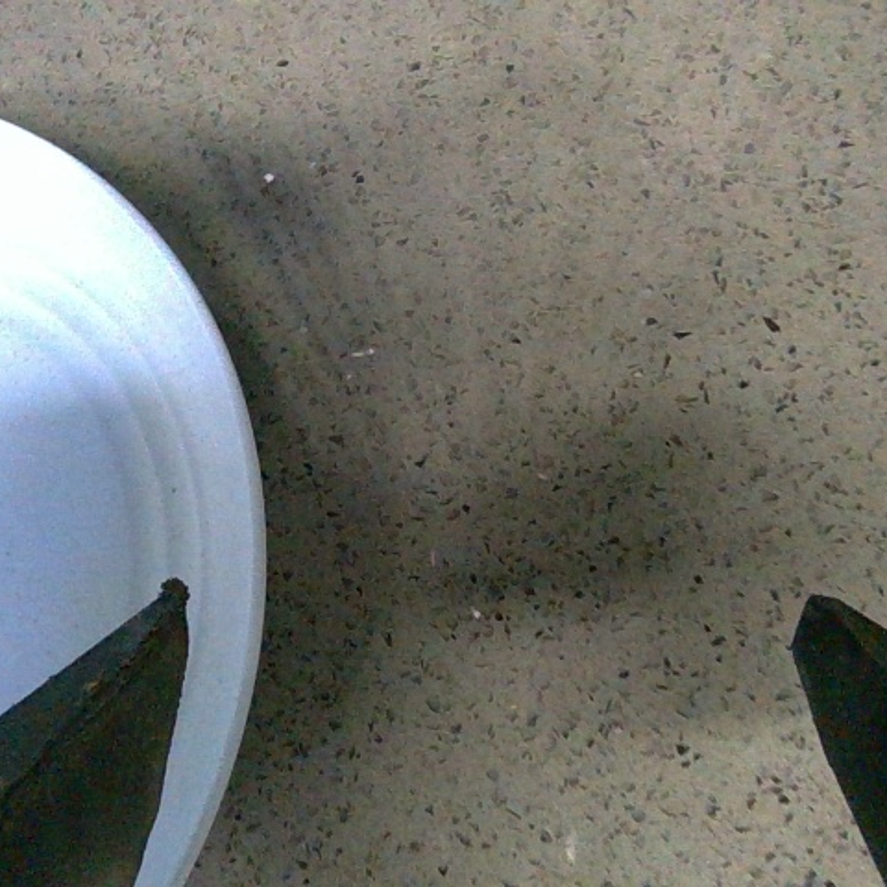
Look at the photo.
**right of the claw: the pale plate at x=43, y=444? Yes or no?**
no

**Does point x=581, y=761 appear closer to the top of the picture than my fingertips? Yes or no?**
no

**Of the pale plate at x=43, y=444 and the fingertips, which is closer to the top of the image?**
the pale plate at x=43, y=444

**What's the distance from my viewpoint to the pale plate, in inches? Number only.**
6.5

